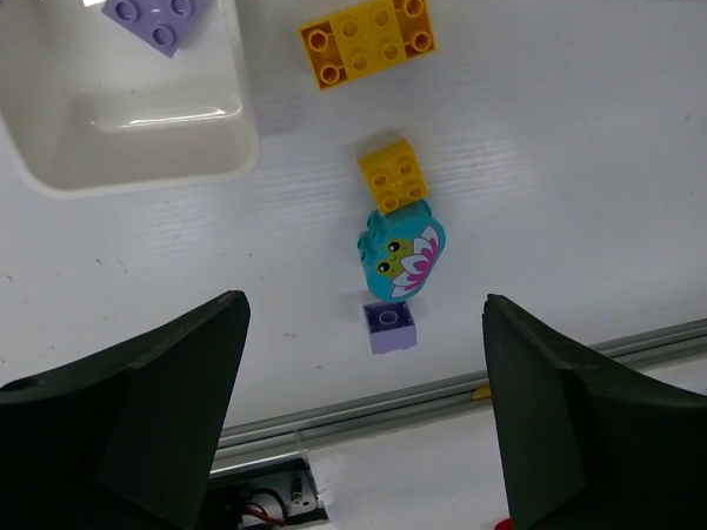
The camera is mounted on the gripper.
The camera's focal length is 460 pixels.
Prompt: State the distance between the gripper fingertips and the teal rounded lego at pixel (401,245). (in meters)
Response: 0.127

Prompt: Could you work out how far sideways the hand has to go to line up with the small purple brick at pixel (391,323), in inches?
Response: right 0.6

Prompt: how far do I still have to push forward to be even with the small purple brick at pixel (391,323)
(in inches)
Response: 3.2

